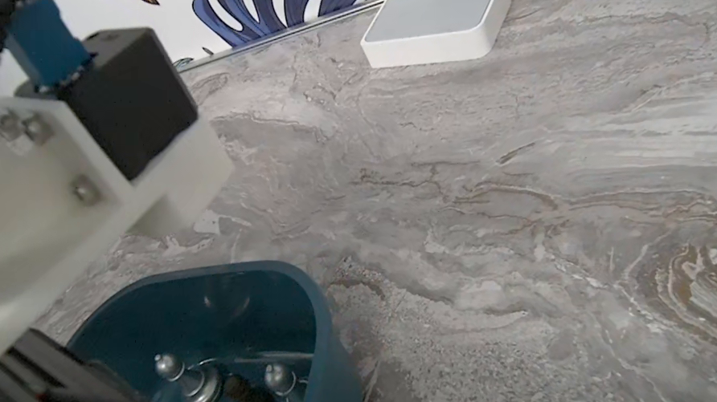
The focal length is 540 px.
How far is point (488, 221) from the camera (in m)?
0.307
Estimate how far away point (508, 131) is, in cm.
34.2
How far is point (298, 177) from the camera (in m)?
0.405
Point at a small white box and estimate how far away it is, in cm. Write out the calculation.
Location: (440, 18)
Edges: (363, 36), (507, 10)
Size in the image = √((507 - 363)² + (36 - 10)²) = 146 px
Actual size ≈ 11.4 cm
Depth = focal length · actual size / size in the image = 540 · 11.4 / 146 = 42.2 cm
